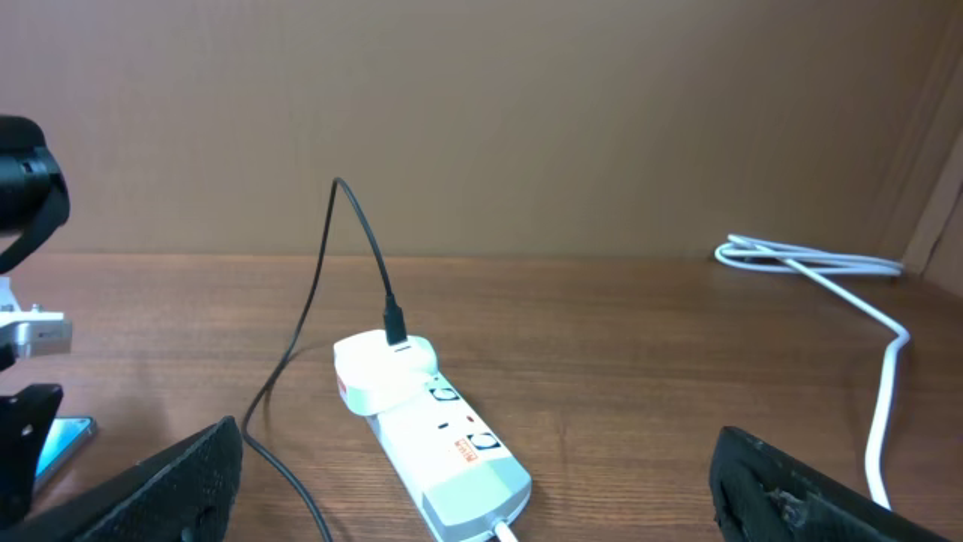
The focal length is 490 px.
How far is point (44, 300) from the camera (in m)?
0.535
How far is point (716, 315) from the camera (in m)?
0.516
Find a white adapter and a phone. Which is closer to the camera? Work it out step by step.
White adapter: pixel (462, 475), depth ~ 29.2 cm
Phone: pixel (71, 429), depth ~ 34.3 cm
Comparison: 29.2 < 34.3
Answer: white adapter
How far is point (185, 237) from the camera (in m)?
0.650
